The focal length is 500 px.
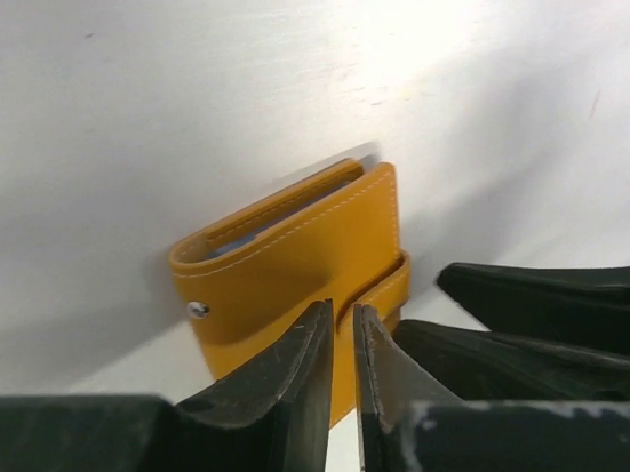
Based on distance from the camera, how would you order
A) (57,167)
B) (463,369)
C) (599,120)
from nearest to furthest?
1. (57,167)
2. (463,369)
3. (599,120)

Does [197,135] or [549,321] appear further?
[549,321]

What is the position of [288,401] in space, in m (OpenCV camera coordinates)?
(-0.004, 0.025, 0.074)

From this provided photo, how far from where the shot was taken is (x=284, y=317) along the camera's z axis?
6.18 inches

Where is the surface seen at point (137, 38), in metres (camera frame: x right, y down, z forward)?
(-0.039, -0.043, 0.114)

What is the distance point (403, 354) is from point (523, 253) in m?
0.221

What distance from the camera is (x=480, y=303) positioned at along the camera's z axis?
211 millimetres

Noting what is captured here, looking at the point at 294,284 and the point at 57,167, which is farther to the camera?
the point at 294,284

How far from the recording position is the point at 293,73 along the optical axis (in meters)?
0.142

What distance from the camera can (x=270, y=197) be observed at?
154mm

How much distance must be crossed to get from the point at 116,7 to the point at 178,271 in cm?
6.3

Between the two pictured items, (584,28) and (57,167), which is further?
(584,28)

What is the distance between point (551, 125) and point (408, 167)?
0.107m

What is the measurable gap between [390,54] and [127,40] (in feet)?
0.270

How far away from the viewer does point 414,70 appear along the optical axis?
17.0 cm

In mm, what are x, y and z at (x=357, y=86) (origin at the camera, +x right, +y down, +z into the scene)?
(14, -47, 158)

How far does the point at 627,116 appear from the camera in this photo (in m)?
0.305

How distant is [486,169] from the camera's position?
0.225 meters

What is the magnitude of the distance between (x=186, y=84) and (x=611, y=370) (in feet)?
0.473

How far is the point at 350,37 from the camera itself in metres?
0.148

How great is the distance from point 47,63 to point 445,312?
20.9cm

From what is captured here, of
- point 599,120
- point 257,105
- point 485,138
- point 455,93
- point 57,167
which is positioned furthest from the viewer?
point 599,120

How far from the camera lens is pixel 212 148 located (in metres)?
0.136
